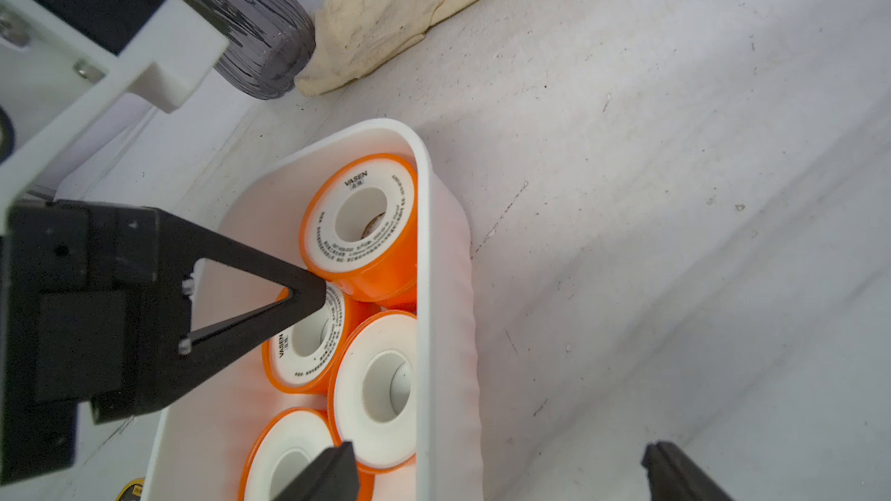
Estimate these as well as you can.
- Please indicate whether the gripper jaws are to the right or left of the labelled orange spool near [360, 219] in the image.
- right
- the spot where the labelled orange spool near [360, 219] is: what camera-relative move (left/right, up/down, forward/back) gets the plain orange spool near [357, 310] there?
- 0.6 cm right; 4.8 cm up; 1.0 cm back
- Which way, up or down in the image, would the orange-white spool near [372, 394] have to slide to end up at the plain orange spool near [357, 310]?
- up
